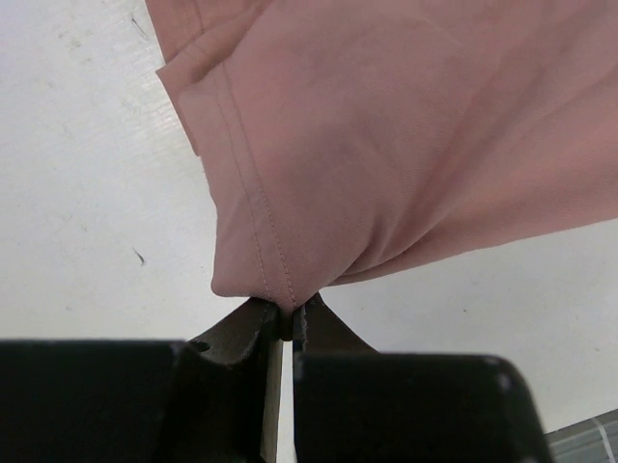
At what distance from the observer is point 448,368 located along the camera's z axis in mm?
33

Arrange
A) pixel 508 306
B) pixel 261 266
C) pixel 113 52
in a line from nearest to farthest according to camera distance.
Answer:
pixel 261 266 → pixel 113 52 → pixel 508 306

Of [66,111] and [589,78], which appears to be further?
[66,111]

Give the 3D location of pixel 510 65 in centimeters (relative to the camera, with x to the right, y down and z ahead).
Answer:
(9.3, -7.8, 17.2)

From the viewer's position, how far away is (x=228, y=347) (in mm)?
75

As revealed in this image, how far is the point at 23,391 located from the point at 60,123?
9.68 inches

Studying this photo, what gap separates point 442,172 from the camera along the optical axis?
7.20 inches

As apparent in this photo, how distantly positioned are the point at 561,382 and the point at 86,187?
0.405 m

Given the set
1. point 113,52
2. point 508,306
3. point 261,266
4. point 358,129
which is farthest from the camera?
point 508,306

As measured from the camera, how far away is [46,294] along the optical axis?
26.8 cm

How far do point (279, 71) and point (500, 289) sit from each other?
0.232 metres

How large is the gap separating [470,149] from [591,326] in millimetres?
228

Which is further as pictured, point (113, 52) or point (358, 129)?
point (113, 52)

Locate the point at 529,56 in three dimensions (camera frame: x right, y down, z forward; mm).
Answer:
(102, -82, 172)

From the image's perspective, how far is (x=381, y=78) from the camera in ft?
0.537

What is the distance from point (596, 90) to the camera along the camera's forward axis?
0.179 meters

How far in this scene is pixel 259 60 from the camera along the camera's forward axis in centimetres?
16.3

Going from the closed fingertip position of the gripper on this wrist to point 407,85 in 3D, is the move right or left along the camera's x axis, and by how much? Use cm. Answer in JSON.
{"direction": "right", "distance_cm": 5.0}

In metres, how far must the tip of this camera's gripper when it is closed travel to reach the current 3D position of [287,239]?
0.027

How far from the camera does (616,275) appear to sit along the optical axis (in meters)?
0.288

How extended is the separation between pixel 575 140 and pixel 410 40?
0.330 feet

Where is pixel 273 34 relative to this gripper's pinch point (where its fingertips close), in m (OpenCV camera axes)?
(-0.009, -0.104, 0.013)

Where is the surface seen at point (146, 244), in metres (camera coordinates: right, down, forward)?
(-0.110, 0.007, 0.258)

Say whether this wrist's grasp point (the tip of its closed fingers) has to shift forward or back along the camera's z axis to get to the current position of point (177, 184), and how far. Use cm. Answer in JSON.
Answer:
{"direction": "forward", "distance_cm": 9.5}

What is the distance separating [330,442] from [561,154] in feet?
0.707

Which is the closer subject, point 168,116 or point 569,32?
point 569,32

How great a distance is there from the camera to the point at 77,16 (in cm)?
20.8
